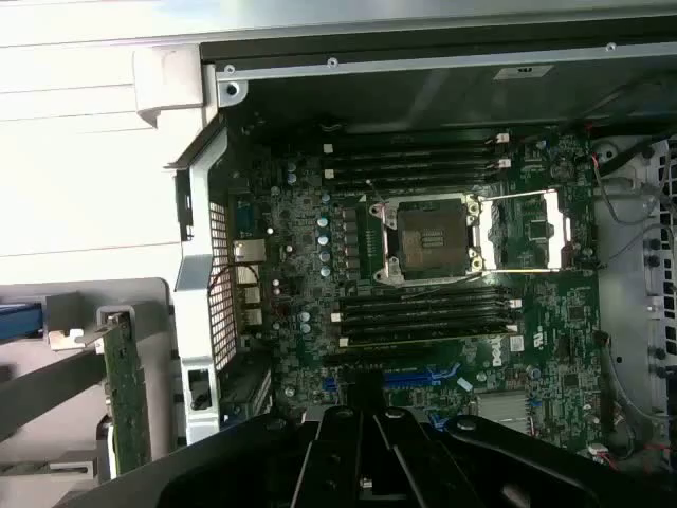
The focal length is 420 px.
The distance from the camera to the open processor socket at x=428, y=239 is 35.2 cm.
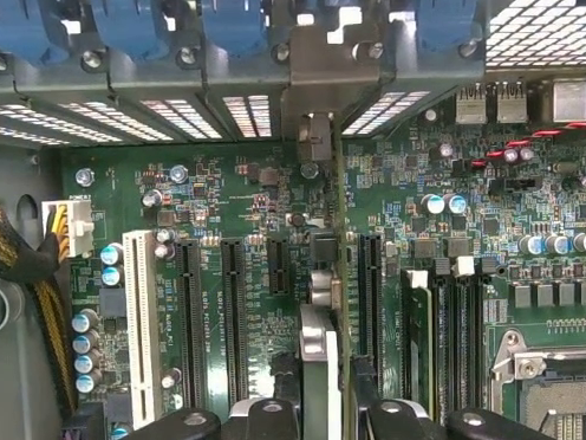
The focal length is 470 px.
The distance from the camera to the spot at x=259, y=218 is 21.1 cm.
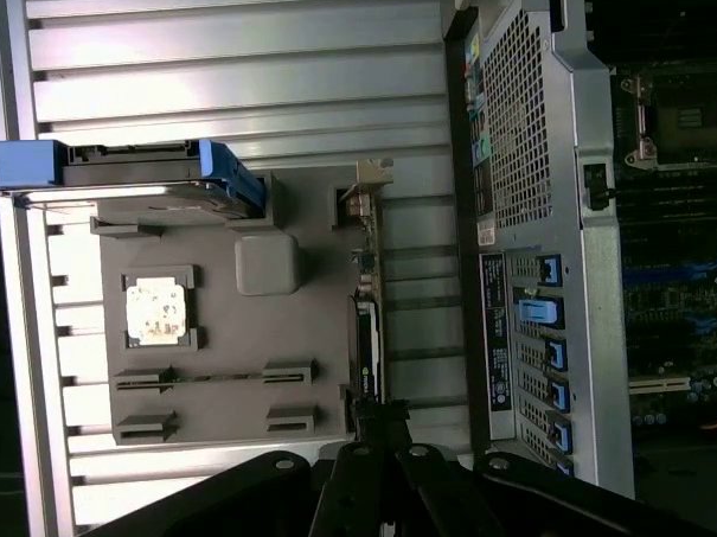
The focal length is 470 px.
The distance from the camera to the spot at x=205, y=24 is 36.4 cm.
